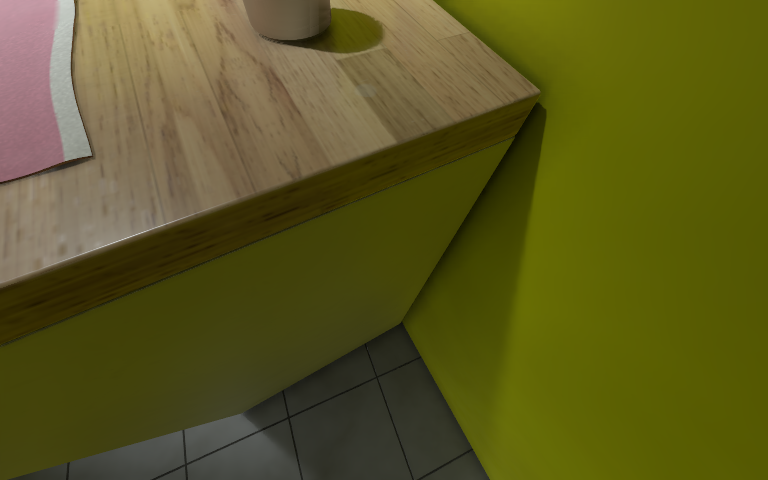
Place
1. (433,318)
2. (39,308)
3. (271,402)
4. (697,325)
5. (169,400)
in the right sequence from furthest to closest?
(271,402) → (433,318) → (169,400) → (697,325) → (39,308)

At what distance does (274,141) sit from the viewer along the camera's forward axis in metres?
0.155

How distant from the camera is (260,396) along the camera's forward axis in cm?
74.5

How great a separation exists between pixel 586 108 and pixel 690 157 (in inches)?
2.47

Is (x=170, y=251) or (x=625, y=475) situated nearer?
(x=170, y=251)

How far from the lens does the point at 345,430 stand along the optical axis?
0.842 m

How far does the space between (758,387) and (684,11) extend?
0.699 ft

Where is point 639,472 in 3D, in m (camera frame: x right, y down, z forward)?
(0.256, 0.233, 0.270)

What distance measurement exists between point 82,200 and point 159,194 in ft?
0.112

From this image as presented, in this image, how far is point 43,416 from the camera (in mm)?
217

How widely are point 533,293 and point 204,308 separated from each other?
317 mm

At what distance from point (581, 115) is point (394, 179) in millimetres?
134

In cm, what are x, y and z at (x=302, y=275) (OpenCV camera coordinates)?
(-7.3, 3.2, 24.2)

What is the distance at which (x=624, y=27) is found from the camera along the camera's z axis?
5.80 inches

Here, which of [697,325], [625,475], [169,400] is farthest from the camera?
[169,400]

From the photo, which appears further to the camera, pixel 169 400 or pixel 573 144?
pixel 169 400

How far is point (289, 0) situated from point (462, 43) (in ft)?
0.424

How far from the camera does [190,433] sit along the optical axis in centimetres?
81.6

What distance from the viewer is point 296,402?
34.19 inches

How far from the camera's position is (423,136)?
0.166 m

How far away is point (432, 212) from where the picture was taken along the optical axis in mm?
272

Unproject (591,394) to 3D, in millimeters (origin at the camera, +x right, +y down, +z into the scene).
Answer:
(219, 163, 285)

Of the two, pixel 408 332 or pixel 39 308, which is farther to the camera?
pixel 408 332
